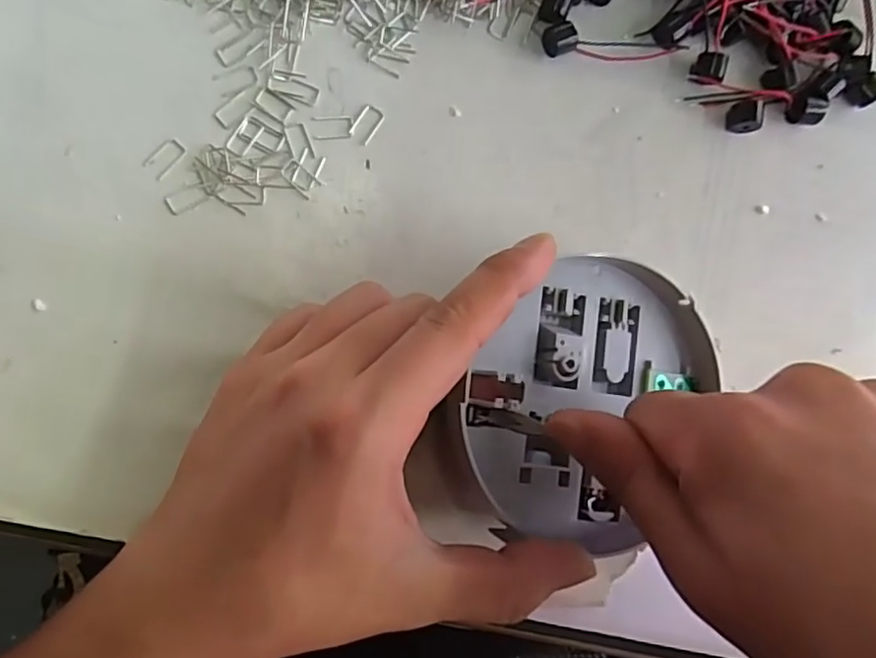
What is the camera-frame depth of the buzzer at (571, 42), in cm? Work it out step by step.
Edges: (540, 38), (686, 47)
Real size parallel to the image plane ≈ 5.9 cm
Size in pixels = √((686 - 540)² + (47 - 38)²) = 146 px
Focal length ≈ 610 px
Depth = focal length · real size / size in pixels = 610 · 5.9 / 146 = 24.7 cm
